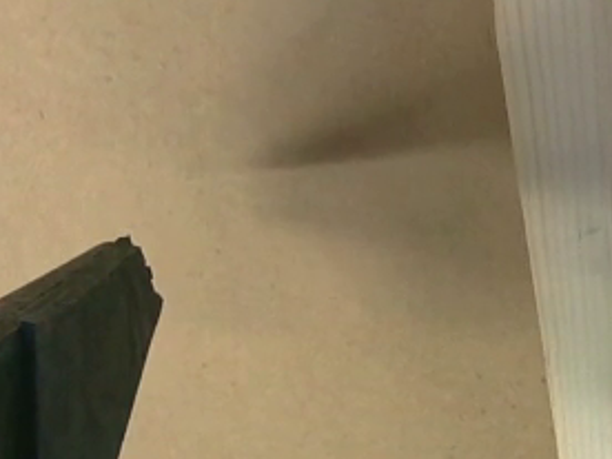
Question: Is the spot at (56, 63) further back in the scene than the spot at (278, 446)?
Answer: No.

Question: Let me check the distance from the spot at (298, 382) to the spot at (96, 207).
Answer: Approximately 6.1 cm.

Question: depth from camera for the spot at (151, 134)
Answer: Approximately 18.3 cm.

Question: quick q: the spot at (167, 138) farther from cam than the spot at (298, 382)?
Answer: No.

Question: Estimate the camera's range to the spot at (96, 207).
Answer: Approximately 20.6 cm.

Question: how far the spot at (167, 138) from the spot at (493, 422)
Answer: Approximately 9.0 cm.

